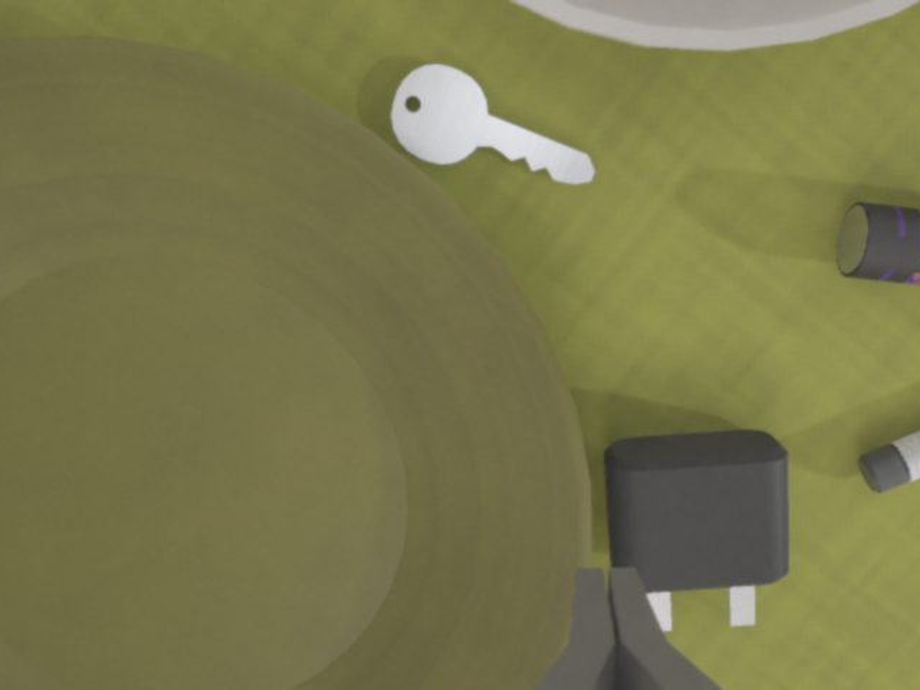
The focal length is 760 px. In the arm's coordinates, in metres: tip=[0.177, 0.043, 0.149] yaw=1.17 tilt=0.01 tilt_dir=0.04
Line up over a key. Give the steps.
Key: pixel (470, 127)
Where the gripper would land: (586, 492)
Error right in the picture ≈ -0.026 m
Error up in the picture ≈ 0.085 m
Picture right, in the arm's axes = (cos(yaw), sin(yaw)) = (cos(1.17), sin(1.17)) = (0.390, 0.921)
Picture up, in the arm's axes = (-sin(yaw), cos(yaw)) = (-0.921, 0.390)
Move = error right × picture right + error up × picture up = -0.026 × (0.390, 0.921) + 0.085 × (-0.921, 0.390) = (-0.088, 0.009) m
Goal = tip + move = (0.177, 0.043) + (-0.088, 0.009) = (0.089, 0.052) m
Length of the move = √((-0.088)² + 0.009²) = 0.088 m
Lined up before moving (within 0.02 m)? 0.088 ≥ 0.02, so no
